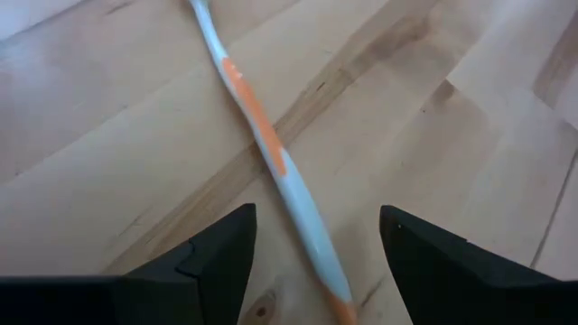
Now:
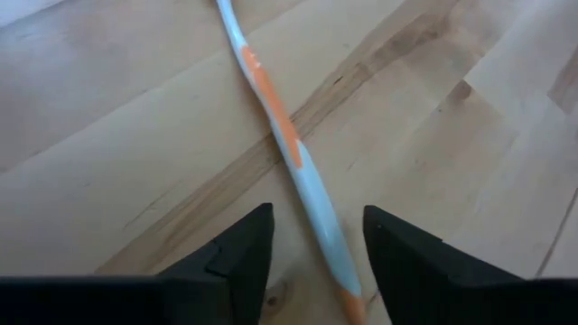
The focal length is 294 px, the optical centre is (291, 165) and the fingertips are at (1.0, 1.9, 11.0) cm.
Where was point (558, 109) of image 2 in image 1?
[542, 104]
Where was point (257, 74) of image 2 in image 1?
[239, 85]
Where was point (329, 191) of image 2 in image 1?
[314, 198]
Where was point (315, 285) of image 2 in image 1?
[304, 292]
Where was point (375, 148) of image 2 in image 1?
[360, 152]
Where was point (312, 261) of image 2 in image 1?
[300, 268]
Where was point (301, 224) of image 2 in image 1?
[289, 232]
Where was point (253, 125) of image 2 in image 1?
[237, 135]
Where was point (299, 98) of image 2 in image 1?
[282, 106]
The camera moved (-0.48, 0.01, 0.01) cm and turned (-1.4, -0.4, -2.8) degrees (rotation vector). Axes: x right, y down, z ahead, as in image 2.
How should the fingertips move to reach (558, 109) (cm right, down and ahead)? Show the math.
Match in image 1: (542, 104)
Lens distortion: small
With the camera's turn undone = (542, 104) rotated by (1.4, 0.4, 2.8) degrees = (550, 109)
Shift in x = 550 − 558 = -8 px, too small to triangulate
Estimated depth ≈ 15.2 cm
Right of the camera ≈ 14.0 cm
Down from the camera ≈ -2.9 cm
Offset = (right, down, depth) − fingertips = (14.0, -2.9, 15.2) − (1.0, 1.9, 11.0) = (13.0, -4.8, 4.2) cm
Between the fingers? no
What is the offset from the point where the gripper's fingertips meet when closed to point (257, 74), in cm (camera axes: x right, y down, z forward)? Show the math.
Match in image 1: (239, 85)
Lens distortion: small
With the camera's turn undone = (239, 85) rotated by (1.4, 0.4, 2.8) degrees = (245, 75)
Shift in x = 245 − 257 = -12 px
Pixels from centre = 245 − 291 = -46 px
Depth = (focal length × move right − pixels from centre × move ahead) ÷ shift = (294 × (-0.48) − (-46) × 0.01) ÷ (-12) = (-141.12 − (-0.46)) ÷ (-12) = -140.66 ÷ (-12) = 11.7 cm
Right of the camera = (x − centre x) × depth ÷ focal length = (257 − 291) × 11.7 ÷ 294 = -1.4 cm
Down from the camera = (y − centre y) × depth ÷ focal length = (74 − 165) × 11.7 ÷ 294 = -3.6 cm
Offset = (right, down, depth) − fingertips = (-1.4, -3.6, 11.7) − (1.0, 1.9, 11.0) = (-2.4, -5.5, 0.7) cm
Between the fingers? no
